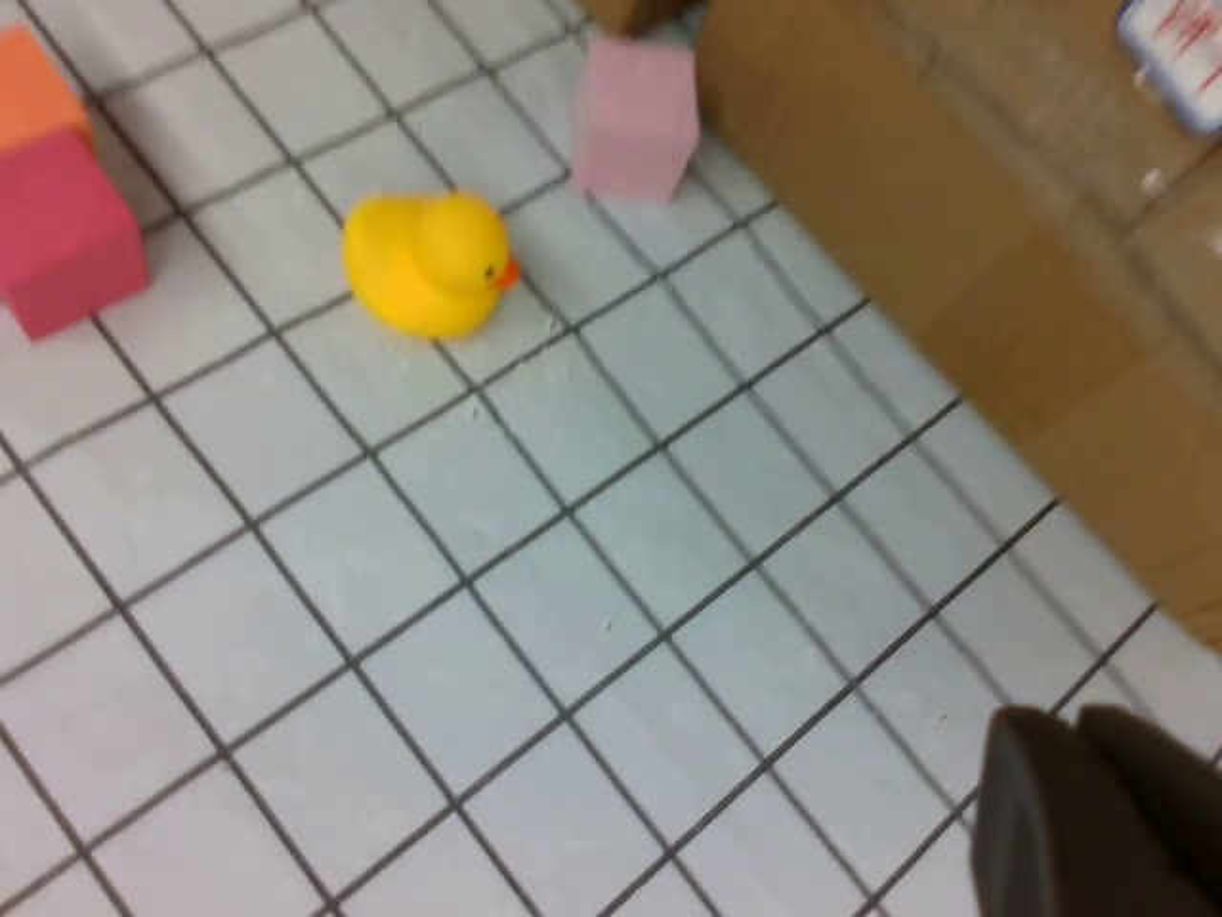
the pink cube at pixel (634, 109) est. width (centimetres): 4.1
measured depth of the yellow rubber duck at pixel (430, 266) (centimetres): 33.8
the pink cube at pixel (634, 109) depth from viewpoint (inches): 14.6
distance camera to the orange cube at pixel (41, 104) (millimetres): 319
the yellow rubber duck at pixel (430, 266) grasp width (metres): 0.051
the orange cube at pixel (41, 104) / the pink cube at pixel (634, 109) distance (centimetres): 17.3
